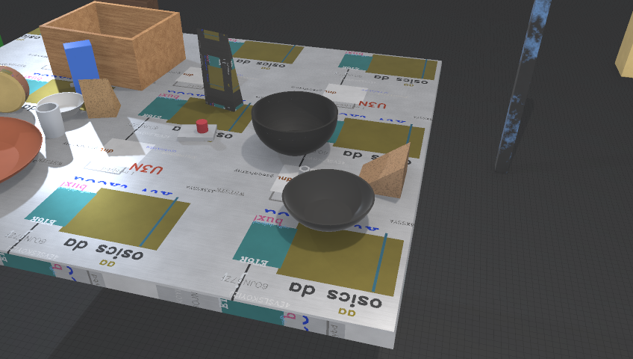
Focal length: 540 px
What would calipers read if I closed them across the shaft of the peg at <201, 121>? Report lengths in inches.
Approx. 0.8 in.
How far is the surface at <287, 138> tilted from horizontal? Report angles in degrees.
Approx. 85°.
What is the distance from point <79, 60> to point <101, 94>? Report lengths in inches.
Approx. 4.5 in.
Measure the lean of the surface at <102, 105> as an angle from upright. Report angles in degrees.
Approx. 0°.
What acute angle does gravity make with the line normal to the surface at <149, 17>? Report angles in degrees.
Approx. 90°.
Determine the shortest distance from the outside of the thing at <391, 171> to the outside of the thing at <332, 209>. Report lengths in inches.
Approx. 1.0 in.
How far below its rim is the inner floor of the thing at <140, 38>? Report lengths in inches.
Approx. 3.9 in.
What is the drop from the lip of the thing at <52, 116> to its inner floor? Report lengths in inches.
Approx. 1.9 in.
